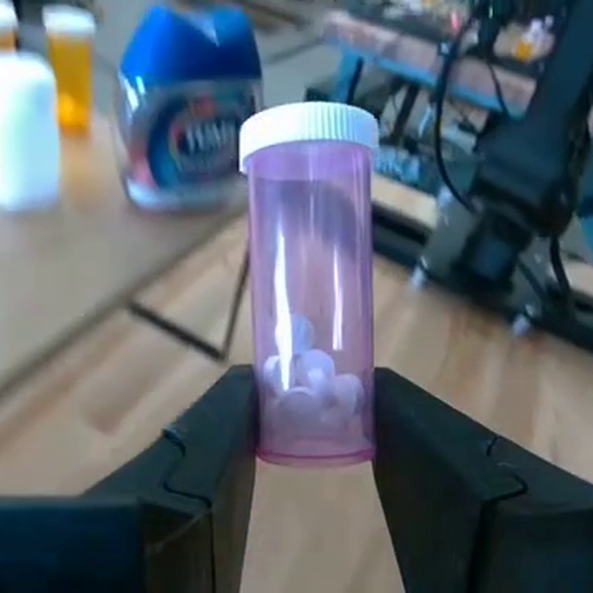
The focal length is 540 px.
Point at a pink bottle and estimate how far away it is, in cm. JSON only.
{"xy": [307, 140], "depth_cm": 10.2}
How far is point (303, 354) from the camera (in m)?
0.099
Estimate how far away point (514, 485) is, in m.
0.062
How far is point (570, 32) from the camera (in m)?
0.419
